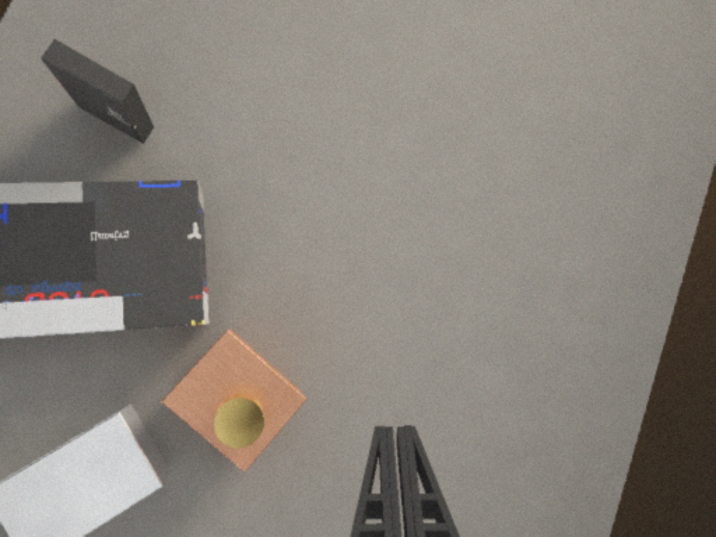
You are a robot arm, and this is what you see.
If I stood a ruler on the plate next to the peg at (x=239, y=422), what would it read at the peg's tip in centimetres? 2.0 centimeters
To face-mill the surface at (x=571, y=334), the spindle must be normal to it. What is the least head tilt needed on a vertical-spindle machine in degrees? 0°
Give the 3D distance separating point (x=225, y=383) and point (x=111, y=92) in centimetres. 18.7 centimeters
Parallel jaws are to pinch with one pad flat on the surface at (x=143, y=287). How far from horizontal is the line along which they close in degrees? 90°
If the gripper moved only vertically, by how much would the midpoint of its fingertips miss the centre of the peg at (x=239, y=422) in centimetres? 5.1 centimeters
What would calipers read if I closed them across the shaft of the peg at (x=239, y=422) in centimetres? 2.9 centimeters
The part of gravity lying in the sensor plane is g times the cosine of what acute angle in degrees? 77°
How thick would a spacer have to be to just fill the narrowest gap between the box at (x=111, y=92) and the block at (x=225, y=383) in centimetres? 14.7 centimeters
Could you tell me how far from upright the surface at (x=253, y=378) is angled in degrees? 90°
